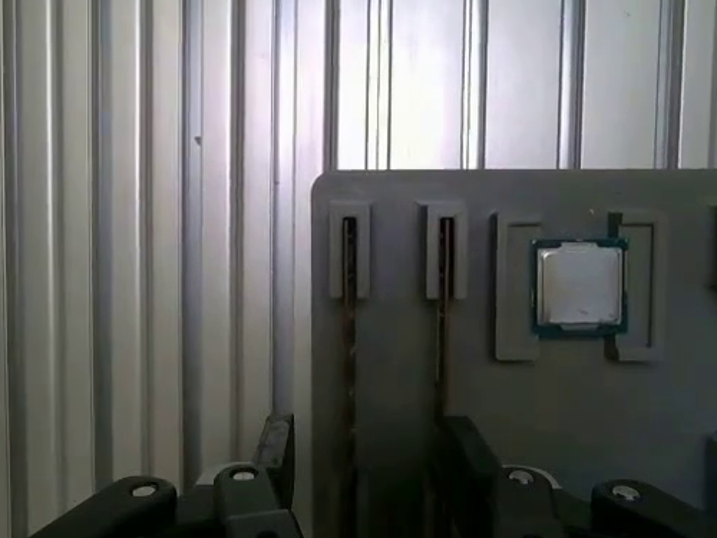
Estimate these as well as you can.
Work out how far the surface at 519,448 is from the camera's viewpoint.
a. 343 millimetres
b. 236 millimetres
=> b
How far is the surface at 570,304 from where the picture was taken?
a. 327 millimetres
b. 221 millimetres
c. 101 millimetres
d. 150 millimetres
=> b
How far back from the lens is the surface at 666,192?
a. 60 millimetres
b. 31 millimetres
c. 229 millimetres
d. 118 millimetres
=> c
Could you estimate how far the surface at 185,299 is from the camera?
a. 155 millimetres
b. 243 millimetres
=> b
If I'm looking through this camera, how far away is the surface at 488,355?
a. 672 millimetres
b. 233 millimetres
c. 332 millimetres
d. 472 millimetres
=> b
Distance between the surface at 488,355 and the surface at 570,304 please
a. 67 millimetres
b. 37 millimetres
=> b
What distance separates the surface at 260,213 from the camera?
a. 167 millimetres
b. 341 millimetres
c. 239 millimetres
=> c
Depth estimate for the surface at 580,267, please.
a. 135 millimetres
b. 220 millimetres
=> b
